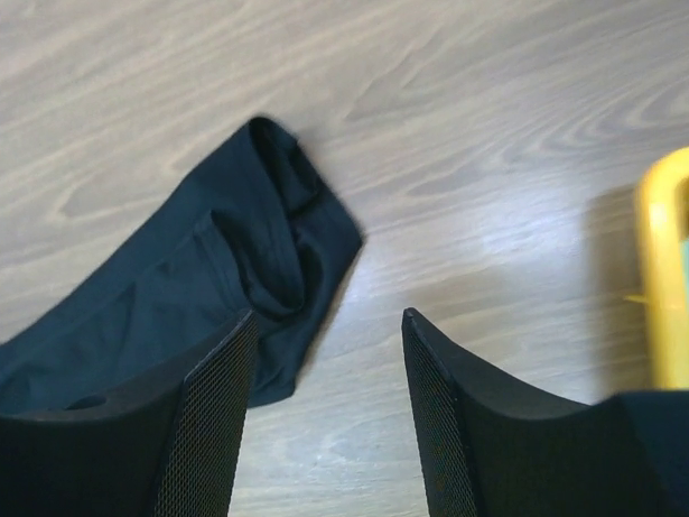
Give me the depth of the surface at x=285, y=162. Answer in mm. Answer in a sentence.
The range from the camera to the surface at x=285, y=162 is 264 mm.
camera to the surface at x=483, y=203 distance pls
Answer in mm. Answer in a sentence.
The range from the camera to the surface at x=483, y=203 is 255 mm.
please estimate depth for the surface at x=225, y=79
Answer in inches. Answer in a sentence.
From where the picture was taken, the surface at x=225, y=79 is about 12.1 in away.
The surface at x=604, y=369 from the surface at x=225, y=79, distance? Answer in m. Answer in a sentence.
Measured in 3D, the distance from the surface at x=604, y=369 to the surface at x=225, y=79 is 0.299 m.
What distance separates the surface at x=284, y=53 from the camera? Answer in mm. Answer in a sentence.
From the viewpoint of this photo, the surface at x=284, y=53 is 294 mm away.
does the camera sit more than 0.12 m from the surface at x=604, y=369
Yes
